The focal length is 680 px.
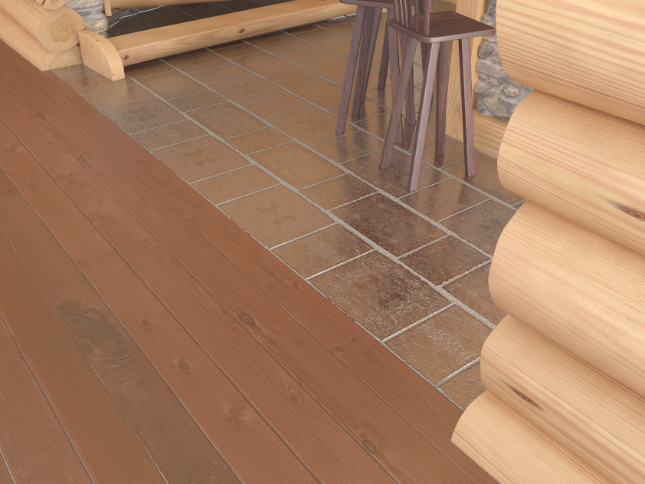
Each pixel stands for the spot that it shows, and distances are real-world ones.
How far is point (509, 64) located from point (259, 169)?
2.40 m

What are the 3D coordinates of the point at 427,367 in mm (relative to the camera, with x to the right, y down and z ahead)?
(397, 476, 2579)

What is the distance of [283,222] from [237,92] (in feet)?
6.12

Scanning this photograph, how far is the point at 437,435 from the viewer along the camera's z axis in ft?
7.58

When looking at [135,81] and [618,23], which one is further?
[135,81]

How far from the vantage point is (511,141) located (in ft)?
5.82

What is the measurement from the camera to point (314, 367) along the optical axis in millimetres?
2588

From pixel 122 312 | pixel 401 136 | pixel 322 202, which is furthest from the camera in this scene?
pixel 401 136

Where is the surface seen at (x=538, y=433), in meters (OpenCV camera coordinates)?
(0.68, 0.60, 2.12)

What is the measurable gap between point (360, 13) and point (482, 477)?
278 centimetres

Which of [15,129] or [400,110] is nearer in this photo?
[400,110]

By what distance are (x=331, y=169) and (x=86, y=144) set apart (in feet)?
5.05

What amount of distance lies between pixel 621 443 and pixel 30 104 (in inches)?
172

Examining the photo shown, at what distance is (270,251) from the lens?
128 inches

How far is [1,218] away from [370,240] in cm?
187

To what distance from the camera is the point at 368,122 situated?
14.8 ft

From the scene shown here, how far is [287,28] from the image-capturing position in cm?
636

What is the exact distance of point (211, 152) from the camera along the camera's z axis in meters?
4.14

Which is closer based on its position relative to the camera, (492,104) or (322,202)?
(322,202)

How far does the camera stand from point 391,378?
253 cm

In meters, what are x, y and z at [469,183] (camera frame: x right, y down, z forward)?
(0.83, -0.33, 3.80)

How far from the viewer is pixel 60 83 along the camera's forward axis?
512 cm

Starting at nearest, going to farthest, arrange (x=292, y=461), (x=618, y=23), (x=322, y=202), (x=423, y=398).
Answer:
(x=618, y=23)
(x=292, y=461)
(x=423, y=398)
(x=322, y=202)
